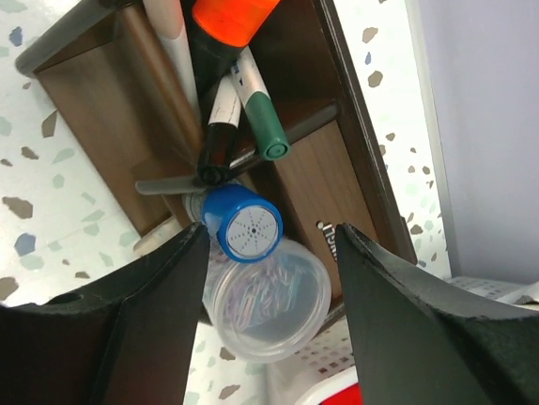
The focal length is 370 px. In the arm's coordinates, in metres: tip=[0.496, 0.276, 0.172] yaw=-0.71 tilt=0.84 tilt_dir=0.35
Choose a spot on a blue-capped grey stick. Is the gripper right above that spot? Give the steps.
Blue-capped grey stick: at (246, 226)
Where the gripper would land: (270, 229)
Offset right in the picture ≈ -0.010 m
Offset up in the picture ≈ 0.002 m
Picture right, in the arm's axes = (cos(yaw), sin(yaw)) = (cos(-0.71), sin(-0.71)) = (0.758, -0.652)
Picture up, in the arm's axes = (-sin(yaw), cos(yaw)) = (0.652, 0.758)
Move = offset right × picture right + offset up × picture up = -0.010 × (0.758, -0.652) + 0.002 × (0.652, 0.758) = (-0.006, 0.008) m
Goal = tip + move = (0.496, 0.276) + (-0.006, 0.008) = (0.490, 0.284) m
Length of the move = √((-0.006)² + 0.008²) = 0.010 m
Lined up (within 0.02 m)? 0.010 < 0.02, so yes
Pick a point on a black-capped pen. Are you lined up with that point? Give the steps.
Black-capped pen: at (215, 156)
Where the gripper would land: (270, 229)
Offset right in the picture ≈ -0.020 m
Offset up in the picture ≈ 0.030 m
Picture right, in the arm's axes = (cos(yaw), sin(yaw)) = (cos(-0.71), sin(-0.71)) = (0.758, -0.652)
Picture up, in the arm's axes = (-sin(yaw), cos(yaw)) = (0.652, 0.758)
Move = offset right × picture right + offset up × picture up = -0.020 × (0.758, -0.652) + 0.030 × (0.652, 0.758) = (0.004, 0.036) m
Goal = tip + move = (0.496, 0.276) + (0.004, 0.036) = (0.500, 0.312) m
Length of the move = √(0.004² + 0.036²) = 0.036 m
Lined up (within 0.02 m)? 0.036 ≥ 0.02, so no
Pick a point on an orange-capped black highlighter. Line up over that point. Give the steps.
Orange-capped black highlighter: at (238, 1)
Where the gripper would land: (270, 229)
Offset right in the picture ≈ -0.010 m
Offset up in the picture ≈ 0.087 m
Picture right, in the arm's axes = (cos(yaw), sin(yaw)) = (cos(-0.71), sin(-0.71)) = (0.758, -0.652)
Picture up, in the arm's axes = (-sin(yaw), cos(yaw)) = (0.652, 0.758)
Move = offset right × picture right + offset up × picture up = -0.010 × (0.758, -0.652) + 0.087 × (0.652, 0.758) = (0.049, 0.072) m
Goal = tip + move = (0.496, 0.276) + (0.049, 0.072) = (0.545, 0.348) m
Length of the move = √(0.049² + 0.072²) = 0.087 m
Lined up before moving (within 0.02 m)? 0.087 ≥ 0.02, so no
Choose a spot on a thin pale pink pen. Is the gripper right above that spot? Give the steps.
Thin pale pink pen: at (168, 20)
Where the gripper would land: (270, 229)
Offset right in the picture ≈ -0.034 m
Offset up in the picture ≈ 0.078 m
Picture right, in the arm's axes = (cos(yaw), sin(yaw)) = (cos(-0.71), sin(-0.71)) = (0.758, -0.652)
Picture up, in the arm's axes = (-sin(yaw), cos(yaw)) = (0.652, 0.758)
Move = offset right × picture right + offset up × picture up = -0.034 × (0.758, -0.652) + 0.078 × (0.652, 0.758) = (0.025, 0.081) m
Goal = tip + move = (0.496, 0.276) + (0.025, 0.081) = (0.521, 0.357) m
Length of the move = √(0.025² + 0.081²) = 0.085 m
Lined up (within 0.02 m)? 0.085 ≥ 0.02, so no
